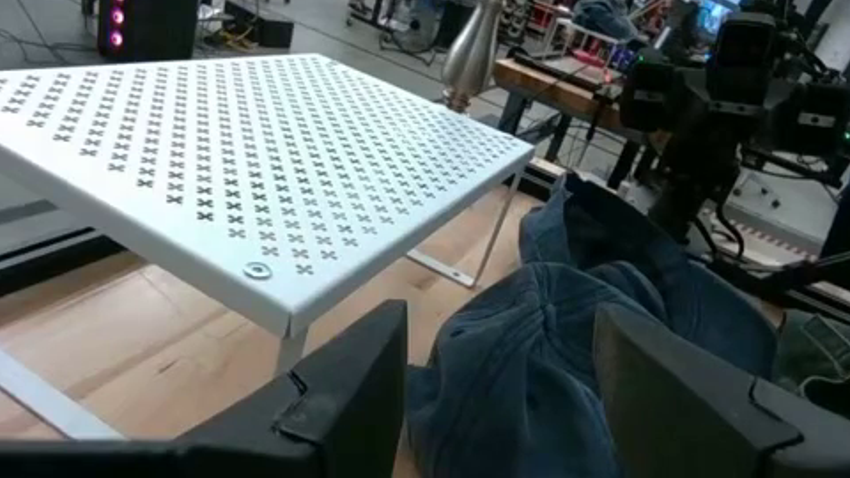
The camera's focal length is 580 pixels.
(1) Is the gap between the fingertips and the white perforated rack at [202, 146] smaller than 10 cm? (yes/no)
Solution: No
